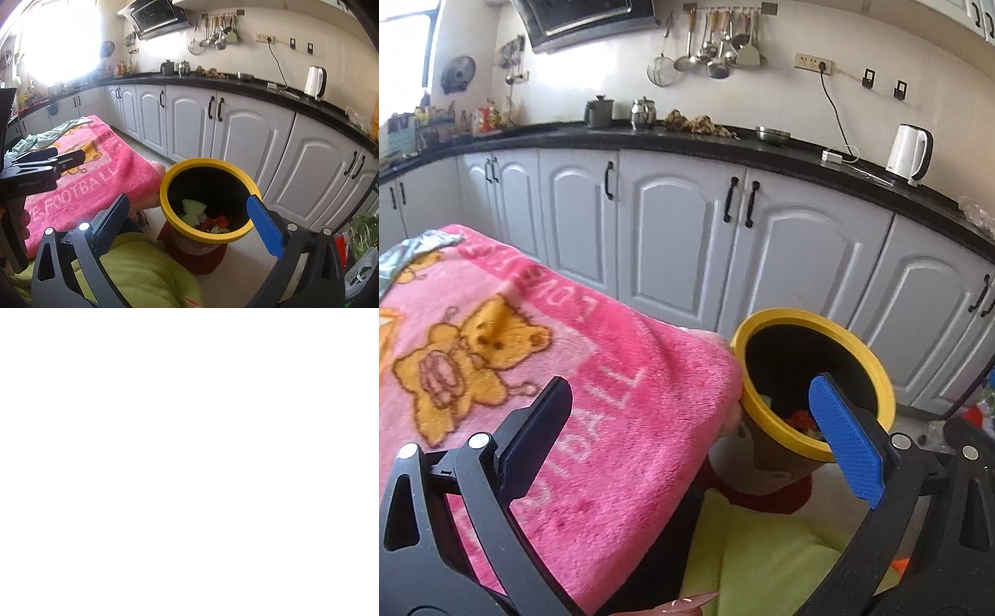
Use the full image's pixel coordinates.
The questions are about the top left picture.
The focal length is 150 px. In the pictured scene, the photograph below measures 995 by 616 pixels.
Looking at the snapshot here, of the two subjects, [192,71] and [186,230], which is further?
[192,71]

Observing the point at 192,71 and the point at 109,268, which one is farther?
the point at 192,71

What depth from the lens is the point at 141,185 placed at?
31.6 cm

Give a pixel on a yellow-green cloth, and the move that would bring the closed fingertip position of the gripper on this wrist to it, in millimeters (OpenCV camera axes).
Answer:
(142, 268), offset (-83, 164, 63)

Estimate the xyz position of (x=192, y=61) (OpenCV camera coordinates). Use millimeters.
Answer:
(40, -955, 1257)

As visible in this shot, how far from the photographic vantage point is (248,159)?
0.727 metres

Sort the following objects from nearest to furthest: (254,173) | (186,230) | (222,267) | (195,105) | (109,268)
(109,268) → (186,230) → (222,267) → (254,173) → (195,105)

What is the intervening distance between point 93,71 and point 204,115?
2103mm

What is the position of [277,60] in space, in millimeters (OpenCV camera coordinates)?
(671, -723, 767)

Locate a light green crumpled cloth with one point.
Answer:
[47, 137]

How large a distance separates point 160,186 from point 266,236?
0.294 m

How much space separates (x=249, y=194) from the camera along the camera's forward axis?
1.265 ft

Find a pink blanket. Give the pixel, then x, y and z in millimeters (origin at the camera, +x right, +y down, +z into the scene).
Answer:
(95, 175), at (-249, 53, 328)

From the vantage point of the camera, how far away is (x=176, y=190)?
0.445 m

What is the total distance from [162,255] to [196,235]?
0.369ft

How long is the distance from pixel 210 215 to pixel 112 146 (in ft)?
1.406

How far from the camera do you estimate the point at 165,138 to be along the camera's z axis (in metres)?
1.129

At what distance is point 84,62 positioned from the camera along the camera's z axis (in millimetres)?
1482

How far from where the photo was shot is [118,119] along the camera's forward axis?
160.8cm

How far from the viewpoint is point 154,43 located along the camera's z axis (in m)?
1.427
